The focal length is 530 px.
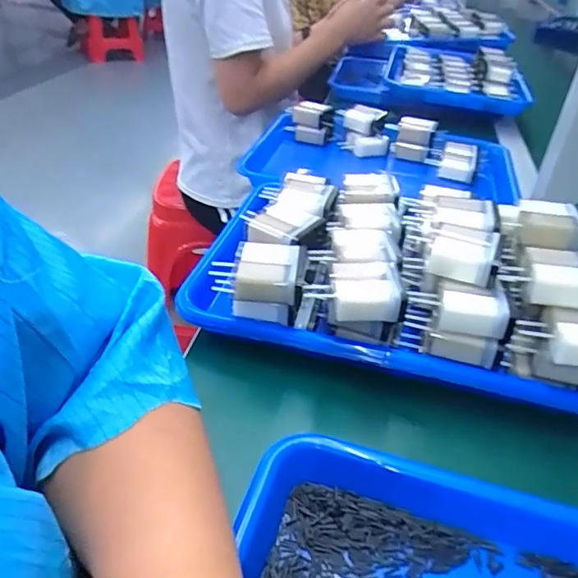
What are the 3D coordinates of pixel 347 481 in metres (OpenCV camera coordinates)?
(0.034, 0.112, 0.306)

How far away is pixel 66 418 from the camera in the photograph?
0.810ft

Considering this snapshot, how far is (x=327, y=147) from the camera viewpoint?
0.761 meters

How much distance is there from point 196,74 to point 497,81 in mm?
533

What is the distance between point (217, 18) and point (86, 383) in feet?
2.440

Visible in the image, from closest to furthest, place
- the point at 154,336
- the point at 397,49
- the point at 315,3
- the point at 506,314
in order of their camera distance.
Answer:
the point at 154,336
the point at 506,314
the point at 397,49
the point at 315,3

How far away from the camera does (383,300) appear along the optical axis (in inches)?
13.73

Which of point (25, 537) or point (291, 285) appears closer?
point (25, 537)

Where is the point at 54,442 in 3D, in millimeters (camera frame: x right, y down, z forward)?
(-114, 75, 257)

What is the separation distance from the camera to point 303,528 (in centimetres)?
29.0

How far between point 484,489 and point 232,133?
0.855 meters

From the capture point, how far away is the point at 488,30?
1139 mm

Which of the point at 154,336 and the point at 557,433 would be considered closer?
the point at 154,336

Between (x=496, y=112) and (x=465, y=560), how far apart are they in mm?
759

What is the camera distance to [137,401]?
0.262m

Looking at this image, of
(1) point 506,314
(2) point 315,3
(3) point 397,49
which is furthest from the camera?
(2) point 315,3

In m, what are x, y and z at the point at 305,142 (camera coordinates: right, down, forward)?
(0.025, -0.215, 0.773)

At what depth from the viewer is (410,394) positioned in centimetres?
38.4

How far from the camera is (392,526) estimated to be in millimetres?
293

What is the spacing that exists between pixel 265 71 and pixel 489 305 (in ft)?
2.409

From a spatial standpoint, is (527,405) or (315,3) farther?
(315,3)

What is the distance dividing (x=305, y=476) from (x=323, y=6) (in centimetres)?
169.0

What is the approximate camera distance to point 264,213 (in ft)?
1.412
